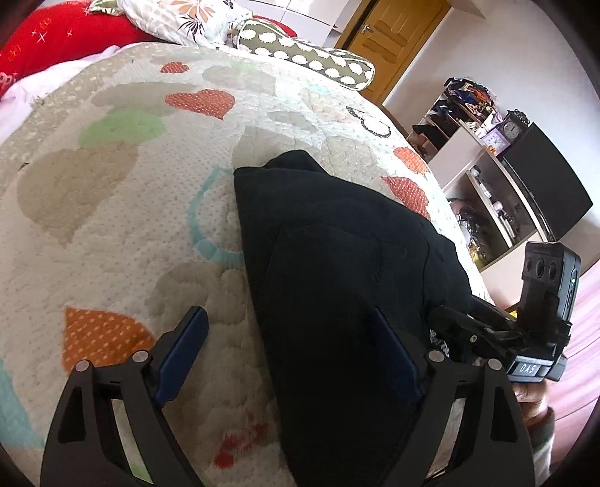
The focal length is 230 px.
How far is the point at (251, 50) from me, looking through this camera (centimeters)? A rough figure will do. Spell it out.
Forty-three centimetres.
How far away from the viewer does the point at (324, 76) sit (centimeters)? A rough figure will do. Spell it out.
Fifty-one centimetres.
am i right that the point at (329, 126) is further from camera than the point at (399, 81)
No.
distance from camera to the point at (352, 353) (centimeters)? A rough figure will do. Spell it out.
Eleven centimetres.
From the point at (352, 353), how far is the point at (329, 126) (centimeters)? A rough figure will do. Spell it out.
Thirty-one centimetres.
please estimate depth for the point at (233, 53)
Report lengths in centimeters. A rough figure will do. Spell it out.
Forty-one centimetres.
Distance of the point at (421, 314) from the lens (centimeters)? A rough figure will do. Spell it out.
Fourteen centimetres.
